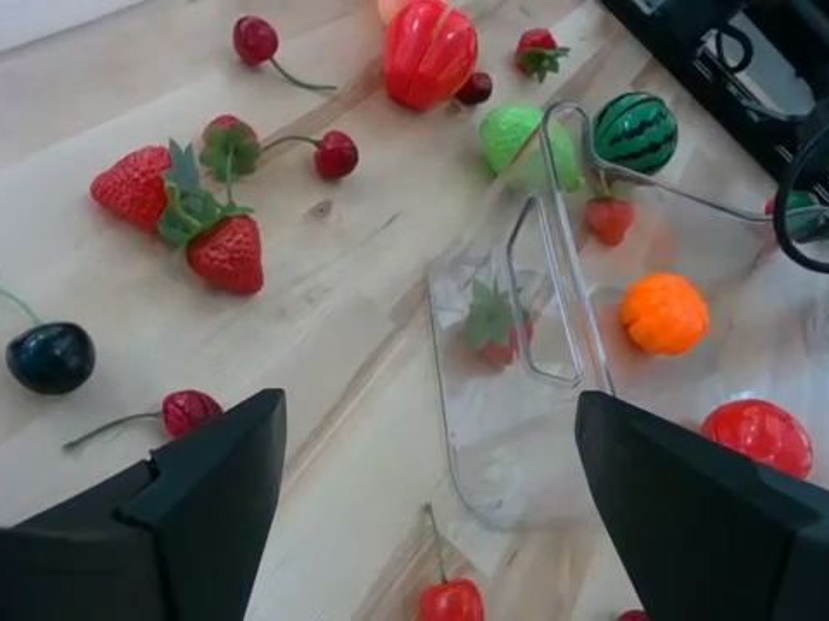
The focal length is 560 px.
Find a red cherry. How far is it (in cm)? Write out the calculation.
Position in the image: (253, 33)
Opposite edges: (234, 41), (277, 41)
Size in the image = 277 - 234 = 43 px
Physical size ≈ 2.2 cm
Distance from the camera = focal length * physical size / size in the image = 560 * 2.2 / 43 = 28.7 cm
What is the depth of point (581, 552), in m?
0.271
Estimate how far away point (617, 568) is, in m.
0.277
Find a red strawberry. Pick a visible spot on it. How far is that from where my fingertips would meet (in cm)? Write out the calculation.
Where the fingertips would meet: at (434, 414), depth ≈ 11.0 cm
Red strawberry: at (126, 188), depth ≈ 21.7 cm
Forward = object depth - fingertip depth = 21.7 - 11.0 = 10.7 cm
Right of the fingertips ≈ -11.0 cm
Down from the fingertips ≈ -6.9 cm
Total distance = sqrt(forward^2 + right^2 + down^2) = sqrt(10.7^2 + (-11.0)^2 + (-6.9)^2) = 16.8 cm
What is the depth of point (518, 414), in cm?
28.9
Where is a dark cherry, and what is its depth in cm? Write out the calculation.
Position in the image: (50, 352)
Opposite edges: (50, 323), (50, 394)
Size in the image = 394 - 323 = 71 px
Physical size ≈ 2.4 cm
Distance from the camera = focal length * physical size / size in the image = 560 * 2.4 / 71 = 18.9 cm
